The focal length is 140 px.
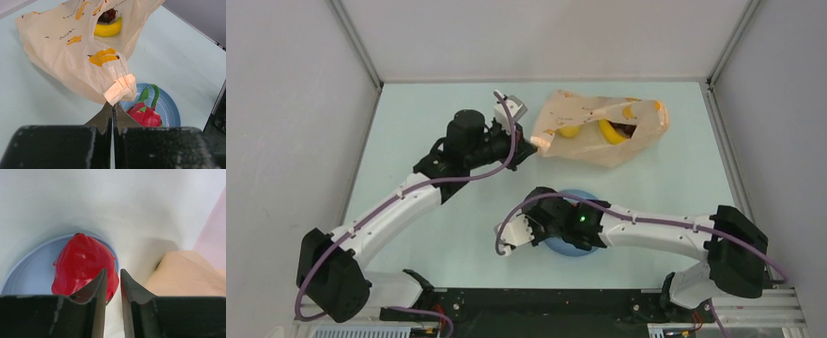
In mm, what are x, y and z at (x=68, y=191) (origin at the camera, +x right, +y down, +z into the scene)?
(-62, -85, 185)

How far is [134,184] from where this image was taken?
0.25 m

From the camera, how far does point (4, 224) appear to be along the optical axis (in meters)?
0.16

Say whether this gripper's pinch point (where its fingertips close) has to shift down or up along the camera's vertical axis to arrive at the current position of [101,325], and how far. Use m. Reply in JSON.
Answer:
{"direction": "down", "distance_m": 0.024}

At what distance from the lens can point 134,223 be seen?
0.957 feet

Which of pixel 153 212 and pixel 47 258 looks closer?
pixel 47 258

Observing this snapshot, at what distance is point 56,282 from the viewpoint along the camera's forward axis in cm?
16.8

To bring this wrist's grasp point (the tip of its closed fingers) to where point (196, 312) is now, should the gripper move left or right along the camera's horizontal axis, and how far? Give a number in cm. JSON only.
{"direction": "right", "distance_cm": 2.0}

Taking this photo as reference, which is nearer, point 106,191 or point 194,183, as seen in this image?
point 106,191

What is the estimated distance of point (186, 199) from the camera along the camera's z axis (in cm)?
37.7

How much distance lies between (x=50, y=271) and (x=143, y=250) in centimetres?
22.8

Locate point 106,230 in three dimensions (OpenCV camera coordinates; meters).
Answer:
(-0.015, -0.044, 0.254)

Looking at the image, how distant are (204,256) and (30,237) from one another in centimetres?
62.5

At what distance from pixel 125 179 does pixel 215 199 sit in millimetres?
449

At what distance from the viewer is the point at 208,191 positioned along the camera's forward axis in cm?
43.7

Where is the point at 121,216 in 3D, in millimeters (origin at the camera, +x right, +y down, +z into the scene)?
(13, -72, 262)

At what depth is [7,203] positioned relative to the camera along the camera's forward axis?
0.15m

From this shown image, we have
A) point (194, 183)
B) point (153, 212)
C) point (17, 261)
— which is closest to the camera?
point (17, 261)

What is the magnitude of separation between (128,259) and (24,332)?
0.31 metres

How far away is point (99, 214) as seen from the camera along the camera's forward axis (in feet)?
0.76

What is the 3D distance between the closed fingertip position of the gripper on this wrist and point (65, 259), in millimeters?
58

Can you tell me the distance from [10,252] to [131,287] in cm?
17.0

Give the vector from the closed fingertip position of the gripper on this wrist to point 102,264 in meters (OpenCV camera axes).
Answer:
(-0.013, -0.004, 0.016)

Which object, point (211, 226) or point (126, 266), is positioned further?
point (211, 226)

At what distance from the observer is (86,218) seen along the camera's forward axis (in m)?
0.22

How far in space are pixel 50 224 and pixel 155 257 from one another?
315 millimetres

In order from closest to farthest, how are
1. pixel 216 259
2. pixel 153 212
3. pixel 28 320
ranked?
1. pixel 28 320
2. pixel 153 212
3. pixel 216 259
